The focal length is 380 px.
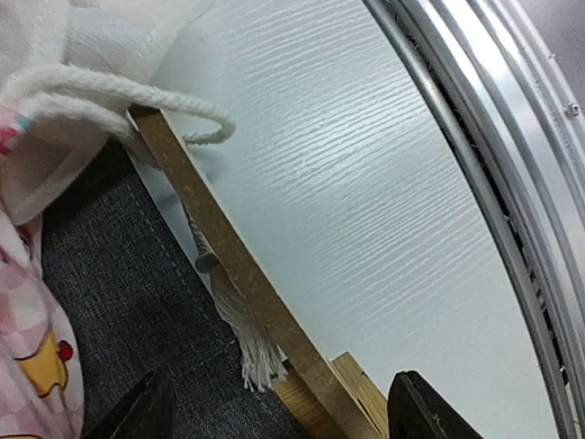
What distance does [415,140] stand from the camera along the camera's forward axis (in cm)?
22.7

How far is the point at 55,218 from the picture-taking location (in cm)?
19.5

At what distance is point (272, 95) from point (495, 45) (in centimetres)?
16.2

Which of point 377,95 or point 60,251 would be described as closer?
point 60,251

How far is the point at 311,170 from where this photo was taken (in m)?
0.22

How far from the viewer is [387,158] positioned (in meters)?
0.23

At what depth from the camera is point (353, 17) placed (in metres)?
0.23

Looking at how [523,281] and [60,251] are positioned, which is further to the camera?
[523,281]

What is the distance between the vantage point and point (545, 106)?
0.22 m

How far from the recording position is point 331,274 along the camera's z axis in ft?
0.72

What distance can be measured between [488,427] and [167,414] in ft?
0.79

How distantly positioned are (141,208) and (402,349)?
17.6 cm

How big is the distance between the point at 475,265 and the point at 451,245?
0.02 meters

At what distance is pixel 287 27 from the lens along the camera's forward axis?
0.22 metres

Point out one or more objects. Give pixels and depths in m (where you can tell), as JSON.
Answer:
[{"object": "white cord", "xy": [154, 95]}, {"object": "side rail", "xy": [240, 271], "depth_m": 0.122}]

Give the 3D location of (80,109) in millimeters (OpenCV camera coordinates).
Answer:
(-75, -38, 118)

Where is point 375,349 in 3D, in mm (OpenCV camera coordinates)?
(50, 79, 220)
